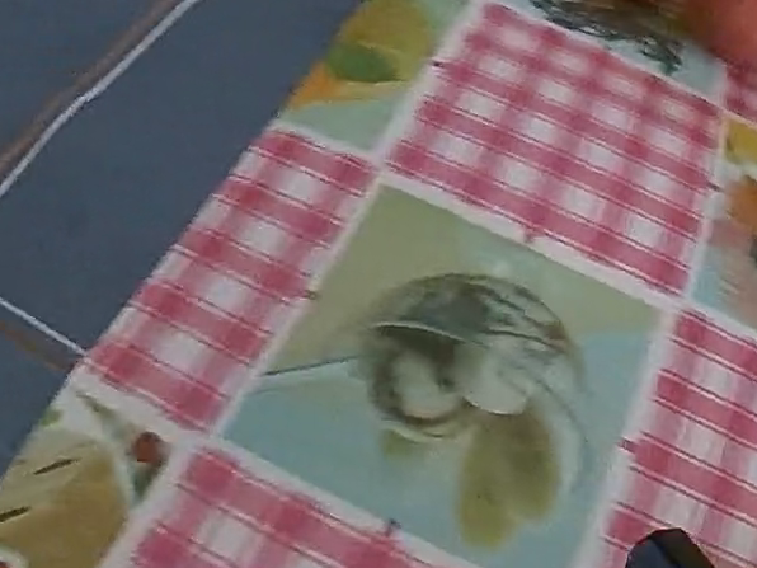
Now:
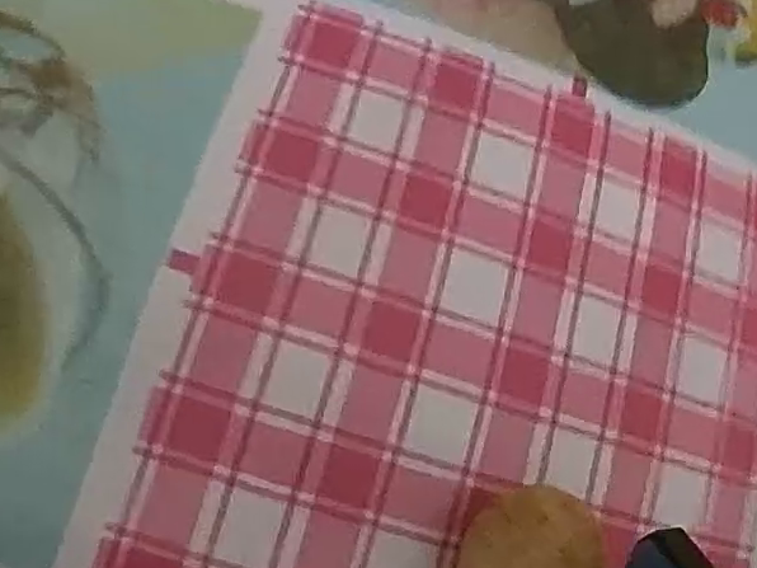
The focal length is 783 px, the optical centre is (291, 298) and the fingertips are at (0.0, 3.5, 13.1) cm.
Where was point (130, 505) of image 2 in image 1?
[602, 567]
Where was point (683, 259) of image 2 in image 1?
out of view
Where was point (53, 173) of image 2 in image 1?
[561, 389]
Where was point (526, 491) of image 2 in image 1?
out of view
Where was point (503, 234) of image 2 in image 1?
out of view
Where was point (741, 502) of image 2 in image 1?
out of view
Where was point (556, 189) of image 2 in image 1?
out of view
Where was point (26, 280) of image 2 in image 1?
[549, 445]
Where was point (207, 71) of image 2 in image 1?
[634, 341]
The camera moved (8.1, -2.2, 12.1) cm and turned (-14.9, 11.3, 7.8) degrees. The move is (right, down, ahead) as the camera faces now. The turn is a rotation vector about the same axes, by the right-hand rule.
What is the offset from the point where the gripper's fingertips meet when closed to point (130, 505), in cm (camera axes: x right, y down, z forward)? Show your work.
Match in image 1: (602, 567)
Lens distortion: too large to triangulate
Estimated depth ~ 12.1 cm
Right of the camera ~ -2.6 cm
Down from the camera ~ 3.3 cm
From the fingertips = (right, down, depth) - fingertips = (-2.6, 3.3, 12.1) - (0.0, 3.5, 13.1) = (-2.6, -0.2, -1.0) cm
Would the fingertips close on that exact spot? maybe
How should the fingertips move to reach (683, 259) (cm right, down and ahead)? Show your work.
Match in image 1: out of view, so can't triangulate
Estimated depth ~ 14.9 cm
Right of the camera ~ 8.2 cm
Down from the camera ~ -0.8 cm
From the fingertips = (right, down, depth) - fingertips = (8.2, -0.8, 14.9) - (0.0, 3.5, 13.1) = (8.2, -4.3, 1.8) cm
Would the fingertips close on that exact spot? no
